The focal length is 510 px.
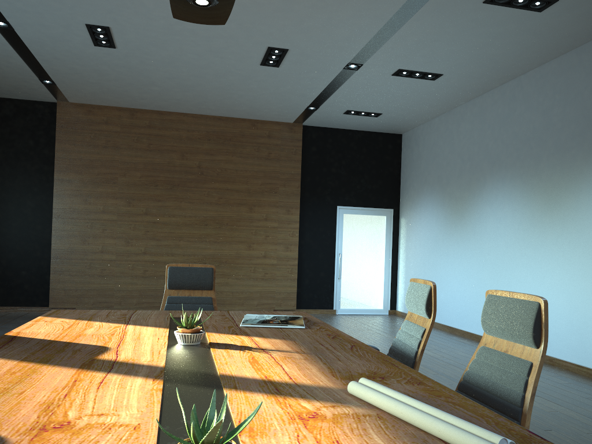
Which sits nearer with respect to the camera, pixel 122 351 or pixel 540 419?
pixel 122 351

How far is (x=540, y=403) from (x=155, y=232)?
6949 mm

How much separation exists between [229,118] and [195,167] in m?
1.14

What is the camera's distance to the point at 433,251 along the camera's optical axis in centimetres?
907

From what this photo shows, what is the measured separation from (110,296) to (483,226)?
6398 millimetres

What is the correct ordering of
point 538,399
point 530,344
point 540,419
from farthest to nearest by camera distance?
point 538,399
point 540,419
point 530,344

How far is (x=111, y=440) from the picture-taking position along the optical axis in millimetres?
1227

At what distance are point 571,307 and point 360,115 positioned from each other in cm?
490

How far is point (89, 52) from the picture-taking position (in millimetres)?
6597

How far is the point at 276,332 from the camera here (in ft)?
9.55

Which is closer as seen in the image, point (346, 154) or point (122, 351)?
point (122, 351)

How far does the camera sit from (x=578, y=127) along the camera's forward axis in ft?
19.2

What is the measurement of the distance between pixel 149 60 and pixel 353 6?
10.1 feet

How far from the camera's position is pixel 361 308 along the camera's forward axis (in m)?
10.4

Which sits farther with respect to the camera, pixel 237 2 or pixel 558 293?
pixel 558 293

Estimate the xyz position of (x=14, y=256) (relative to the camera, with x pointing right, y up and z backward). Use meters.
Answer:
(-4.90, -0.20, -8.90)

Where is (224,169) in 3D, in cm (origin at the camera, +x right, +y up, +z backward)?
(-134, 143, -961)

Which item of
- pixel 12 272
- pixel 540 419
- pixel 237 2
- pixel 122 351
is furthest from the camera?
pixel 12 272

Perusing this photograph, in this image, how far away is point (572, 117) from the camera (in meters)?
5.94

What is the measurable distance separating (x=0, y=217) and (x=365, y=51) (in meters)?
6.76

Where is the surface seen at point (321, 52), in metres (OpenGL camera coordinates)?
(0.31, 2.39, -6.32)

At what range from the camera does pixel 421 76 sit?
704cm

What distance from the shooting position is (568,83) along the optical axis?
238 inches
